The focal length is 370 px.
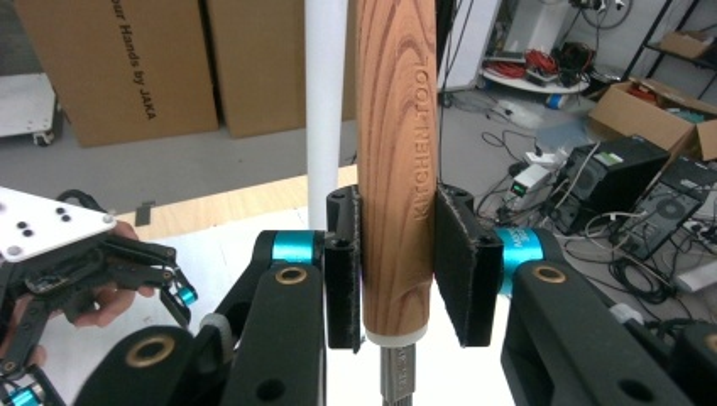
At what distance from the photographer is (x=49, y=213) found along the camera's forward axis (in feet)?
0.83

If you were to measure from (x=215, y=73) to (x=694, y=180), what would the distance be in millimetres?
2106

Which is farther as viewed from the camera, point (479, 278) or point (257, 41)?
point (257, 41)

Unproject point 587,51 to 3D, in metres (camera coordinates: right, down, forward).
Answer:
(1.667, -1.096, 2.650)

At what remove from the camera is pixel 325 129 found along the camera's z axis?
7.61 inches

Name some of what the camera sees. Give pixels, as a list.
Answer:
- handle [394, 170]

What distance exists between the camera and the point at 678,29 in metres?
2.36

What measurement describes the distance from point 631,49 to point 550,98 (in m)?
0.74

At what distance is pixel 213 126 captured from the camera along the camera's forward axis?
6.236 feet

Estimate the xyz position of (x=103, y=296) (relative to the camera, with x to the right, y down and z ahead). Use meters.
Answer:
(-0.237, 0.088, 0.341)

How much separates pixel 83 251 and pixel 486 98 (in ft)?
8.66

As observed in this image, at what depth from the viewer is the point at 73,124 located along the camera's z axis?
5.266 feet

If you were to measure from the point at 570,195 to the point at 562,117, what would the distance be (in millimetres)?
1222

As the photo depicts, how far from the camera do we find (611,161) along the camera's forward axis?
1.38m

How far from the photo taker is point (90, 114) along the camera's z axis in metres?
1.61

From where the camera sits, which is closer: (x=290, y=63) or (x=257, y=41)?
(x=257, y=41)

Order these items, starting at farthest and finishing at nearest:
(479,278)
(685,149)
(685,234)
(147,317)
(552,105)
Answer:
1. (552,105)
2. (685,149)
3. (685,234)
4. (147,317)
5. (479,278)

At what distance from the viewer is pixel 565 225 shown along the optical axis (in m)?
1.54
